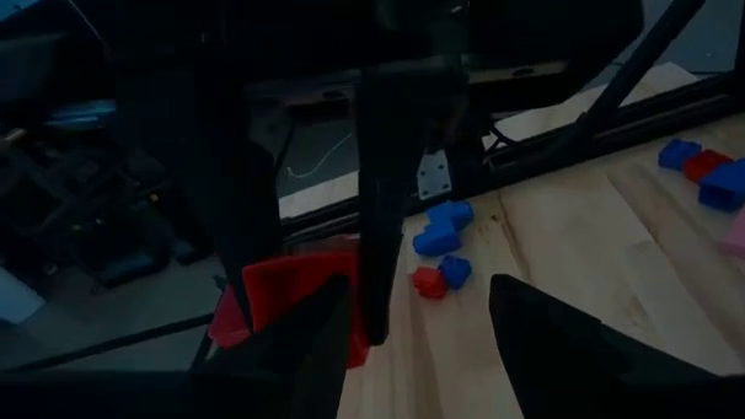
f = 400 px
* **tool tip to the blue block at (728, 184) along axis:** 29.2 centimeters
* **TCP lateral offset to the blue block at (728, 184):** 32.7 centimeters to the right
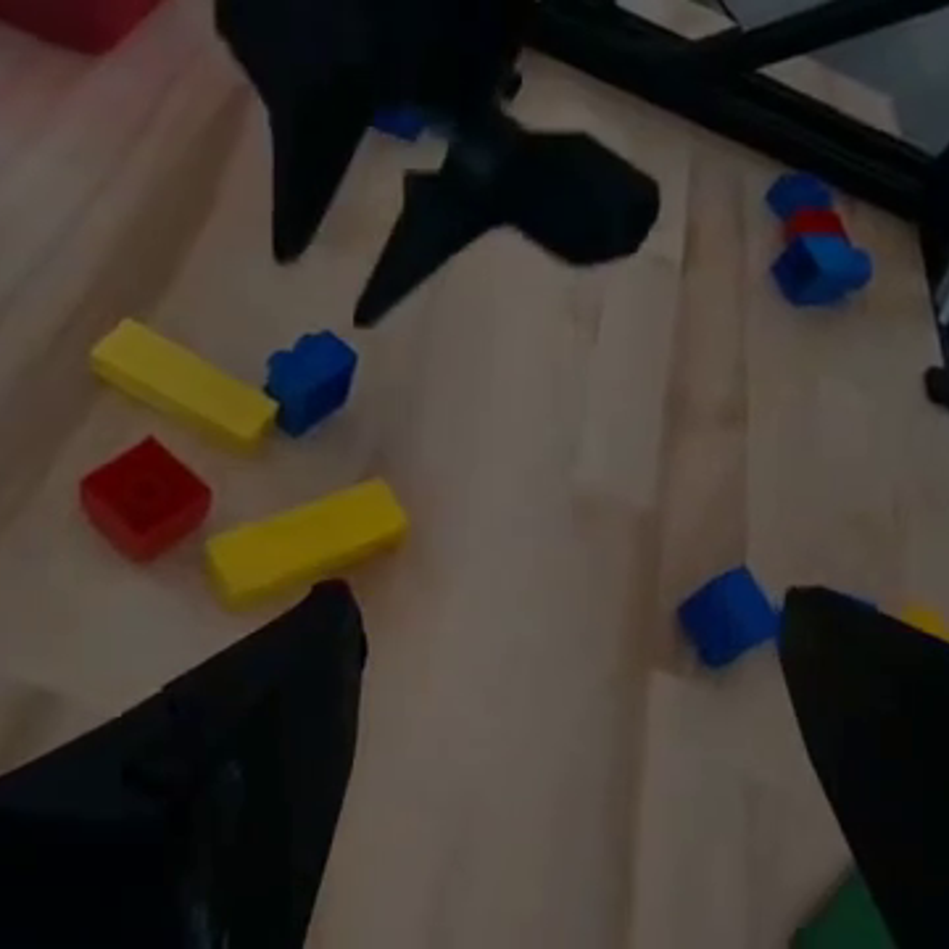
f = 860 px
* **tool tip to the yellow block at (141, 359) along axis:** 23.9 centimeters
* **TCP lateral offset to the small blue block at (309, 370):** 9.0 centimeters to the left
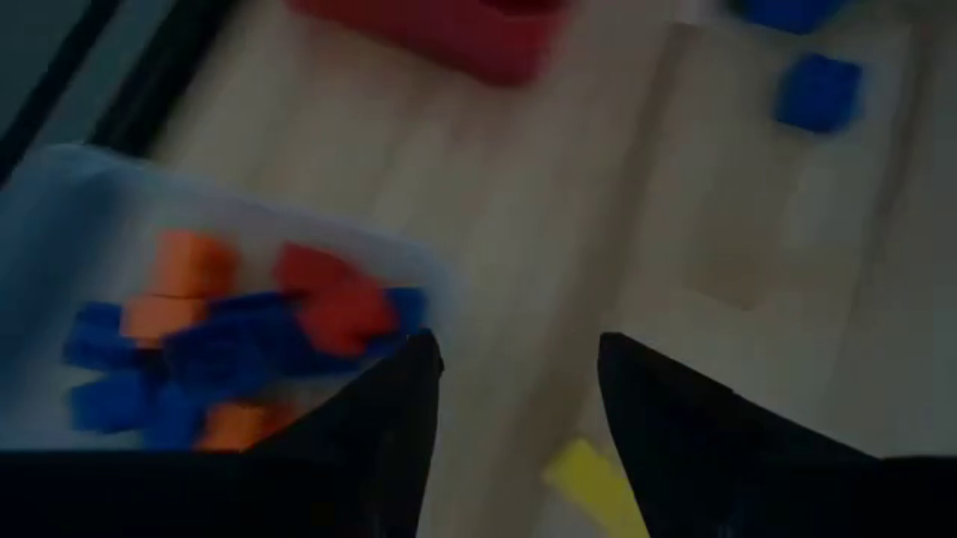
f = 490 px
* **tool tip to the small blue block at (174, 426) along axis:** 7.8 centimeters
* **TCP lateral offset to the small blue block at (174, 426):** 14.6 centimeters to the left
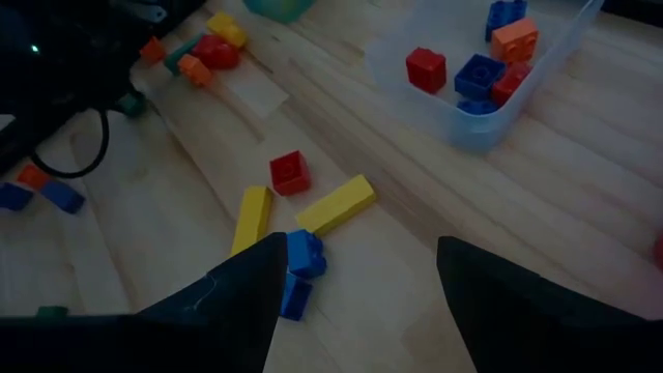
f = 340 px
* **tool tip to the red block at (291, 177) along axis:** 20.6 centimeters
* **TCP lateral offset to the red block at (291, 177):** 5.3 centimeters to the left
